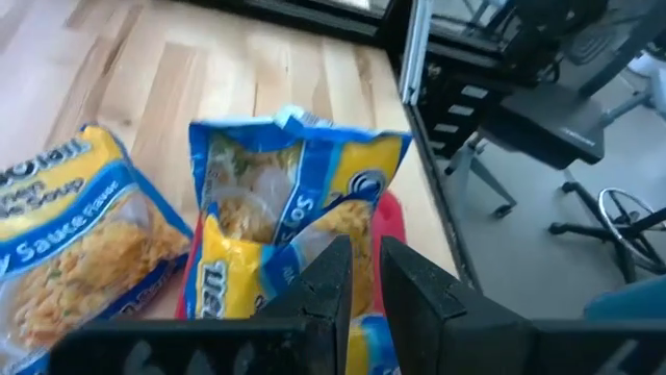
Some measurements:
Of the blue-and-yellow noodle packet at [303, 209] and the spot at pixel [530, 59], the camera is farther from the spot at pixel [530, 59].
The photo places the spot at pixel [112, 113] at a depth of 280mm.
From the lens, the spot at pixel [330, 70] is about 416mm away.
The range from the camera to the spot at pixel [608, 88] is 1267mm.
